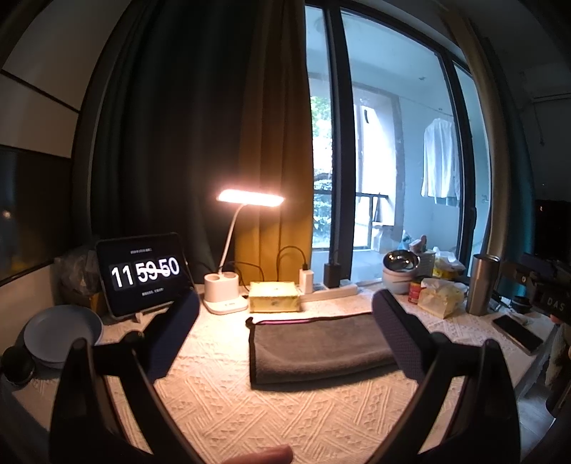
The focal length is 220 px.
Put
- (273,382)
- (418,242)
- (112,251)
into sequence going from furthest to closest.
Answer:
(418,242) > (112,251) > (273,382)

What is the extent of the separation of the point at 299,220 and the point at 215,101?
42.9 centimetres

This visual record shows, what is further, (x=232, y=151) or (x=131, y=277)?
(x=232, y=151)

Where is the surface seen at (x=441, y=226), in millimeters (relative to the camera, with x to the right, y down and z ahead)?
(1565, -41, 1762)

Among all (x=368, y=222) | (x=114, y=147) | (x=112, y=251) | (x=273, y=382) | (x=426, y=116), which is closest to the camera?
(x=273, y=382)

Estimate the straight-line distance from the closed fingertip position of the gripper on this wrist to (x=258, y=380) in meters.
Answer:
0.227

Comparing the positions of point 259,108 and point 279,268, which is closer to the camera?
point 259,108

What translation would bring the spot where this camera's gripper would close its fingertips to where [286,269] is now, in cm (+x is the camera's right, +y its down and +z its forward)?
(0.7, 8.0, 51.6)

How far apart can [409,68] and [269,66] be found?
2066 mm

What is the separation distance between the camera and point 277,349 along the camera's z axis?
1.128 ft

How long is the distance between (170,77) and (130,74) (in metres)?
0.172

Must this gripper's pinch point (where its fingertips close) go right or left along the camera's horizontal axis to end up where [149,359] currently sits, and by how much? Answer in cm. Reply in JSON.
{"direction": "left", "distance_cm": 4.8}

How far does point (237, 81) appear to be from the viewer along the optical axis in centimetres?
55.0

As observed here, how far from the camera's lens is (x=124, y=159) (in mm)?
494

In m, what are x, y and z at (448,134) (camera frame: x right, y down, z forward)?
(1.478, -0.863, 1.403)

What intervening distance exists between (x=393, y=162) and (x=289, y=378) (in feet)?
8.035

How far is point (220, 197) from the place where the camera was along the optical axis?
0.392 metres

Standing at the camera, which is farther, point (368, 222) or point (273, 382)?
point (368, 222)

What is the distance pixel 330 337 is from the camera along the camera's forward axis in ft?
1.259

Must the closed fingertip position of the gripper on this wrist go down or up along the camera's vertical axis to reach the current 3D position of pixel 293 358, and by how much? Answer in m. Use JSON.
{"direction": "down", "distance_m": 0.174}

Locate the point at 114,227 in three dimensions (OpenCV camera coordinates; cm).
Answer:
(-50.9, -0.9, 51.4)

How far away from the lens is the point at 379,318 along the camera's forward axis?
0.095 meters

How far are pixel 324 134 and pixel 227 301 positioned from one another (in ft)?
2.275

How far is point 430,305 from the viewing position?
0.443 m

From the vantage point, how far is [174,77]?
18.77 inches

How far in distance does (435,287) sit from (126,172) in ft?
2.971

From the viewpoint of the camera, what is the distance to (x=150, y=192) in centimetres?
52.9
